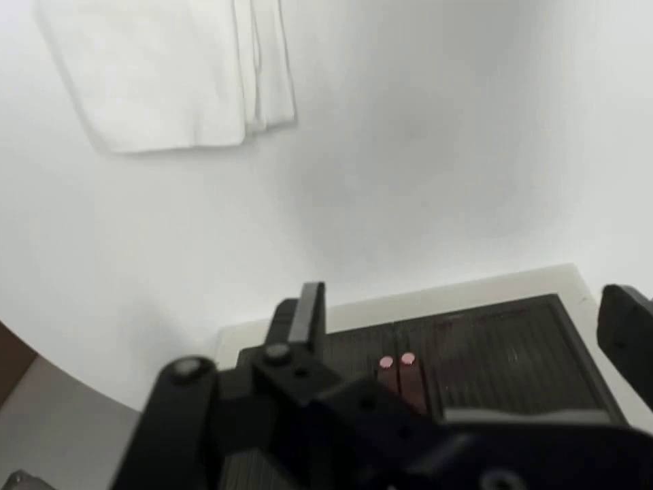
### Which has the lower depth value, the spot at (428, 33) or the spot at (589, 201)?
spot at (428, 33)

### From the spot at (589, 201), how far is the spot at (428, 33)? Answer in cm. Number only.
26.5

### What's the depth of the spot at (574, 88) in this frame? Answer in cm. Number only.
47.1

### Identify the one closer to the camera: the spot at (300, 386) or the spot at (500, 360).
spot at (300, 386)

